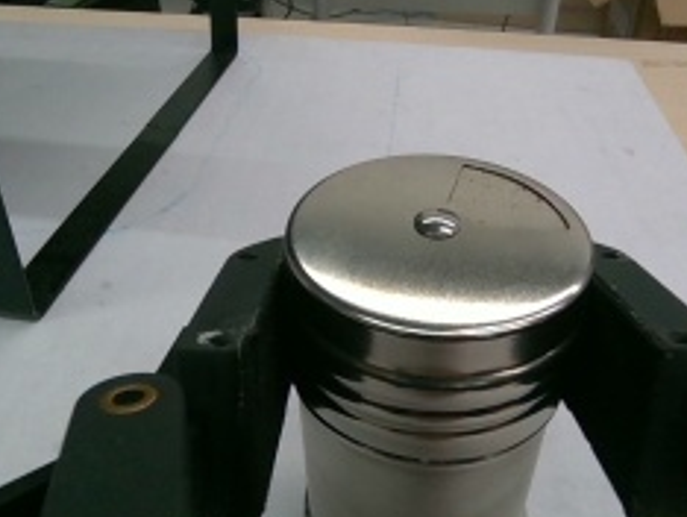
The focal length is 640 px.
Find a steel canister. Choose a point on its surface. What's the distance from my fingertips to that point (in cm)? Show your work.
Where the fingertips would meet: pixel (414, 288), depth: about 11.2 cm
Steel canister: pixel (438, 251), depth: about 7.7 cm
Forward = object depth - fingertip depth = 7.7 - 11.2 = -3.5 cm
Right of the fingertips: about 0.0 cm
Down from the fingertips: about -0.6 cm
Total distance = sqrt(forward^2 + right^2 + down^2) = sqrt((-3.5)^2 + 0.0^2 + (-0.6)^2) = 3.6 cm
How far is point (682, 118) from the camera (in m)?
0.339
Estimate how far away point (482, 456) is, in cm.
7.6
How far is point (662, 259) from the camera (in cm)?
20.7
